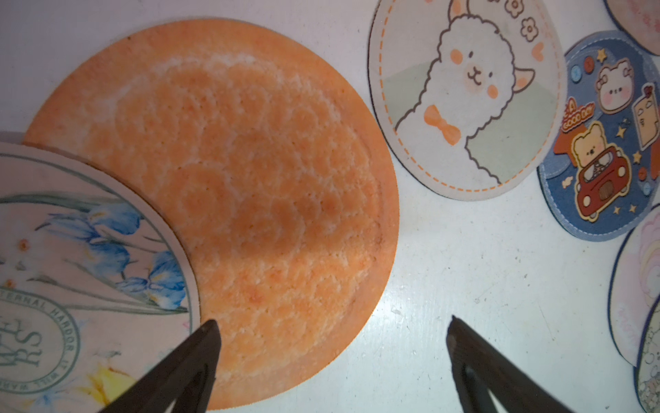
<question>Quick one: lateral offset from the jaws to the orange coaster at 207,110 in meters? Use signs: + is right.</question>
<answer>-0.070</answer>
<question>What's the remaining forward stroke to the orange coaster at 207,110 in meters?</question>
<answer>0.078</answer>
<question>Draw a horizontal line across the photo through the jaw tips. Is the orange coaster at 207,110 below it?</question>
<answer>no</answer>
